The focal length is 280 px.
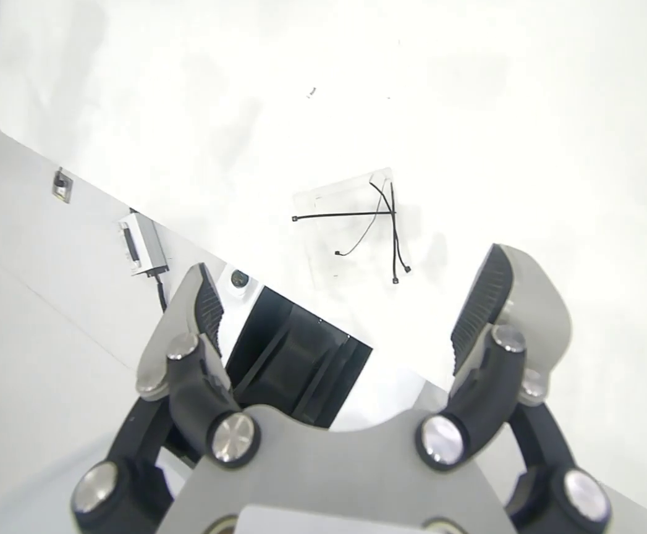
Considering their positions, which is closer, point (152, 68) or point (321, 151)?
point (321, 151)

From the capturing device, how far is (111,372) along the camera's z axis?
150.5cm

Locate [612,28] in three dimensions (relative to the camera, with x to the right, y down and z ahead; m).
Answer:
(0.220, -0.181, 0.177)

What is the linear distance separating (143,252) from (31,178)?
2.762 ft

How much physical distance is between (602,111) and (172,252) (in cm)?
136.6

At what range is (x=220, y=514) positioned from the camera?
0.05 m

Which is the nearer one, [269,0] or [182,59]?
[269,0]

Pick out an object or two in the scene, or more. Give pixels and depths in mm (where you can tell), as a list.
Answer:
- small grey box (139, 245): 1199 mm
- clear plastic sheet (325, 201)

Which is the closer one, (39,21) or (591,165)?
(591,165)

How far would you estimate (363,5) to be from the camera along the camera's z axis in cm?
23.2

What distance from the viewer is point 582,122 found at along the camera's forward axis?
0.643ft

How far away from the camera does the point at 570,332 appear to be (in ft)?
0.25

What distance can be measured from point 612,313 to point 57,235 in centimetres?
199.9

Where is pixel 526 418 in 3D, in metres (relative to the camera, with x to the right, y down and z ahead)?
(0.055, 0.040, 0.074)

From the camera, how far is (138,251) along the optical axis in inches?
47.55

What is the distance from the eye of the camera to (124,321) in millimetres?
1412

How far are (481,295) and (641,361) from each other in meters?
0.25

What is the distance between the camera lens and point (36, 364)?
1.70 m
